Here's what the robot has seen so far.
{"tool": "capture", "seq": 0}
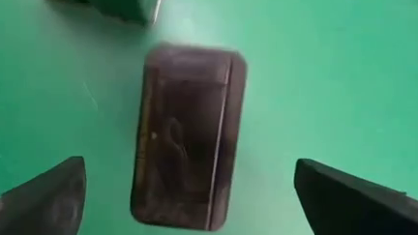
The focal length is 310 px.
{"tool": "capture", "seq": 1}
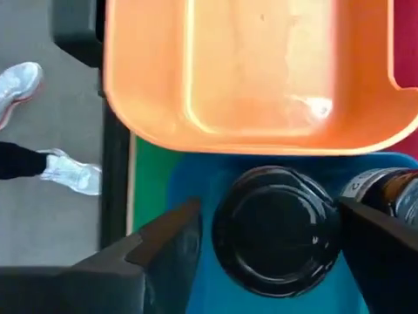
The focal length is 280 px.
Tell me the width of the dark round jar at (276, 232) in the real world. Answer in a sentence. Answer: The width across the dark round jar at (276, 232) works out to 1.6 in.
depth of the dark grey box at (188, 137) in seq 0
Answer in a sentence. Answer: In camera coordinates, the dark grey box at (188, 137) in seq 0 has a depth of 3.8 in.
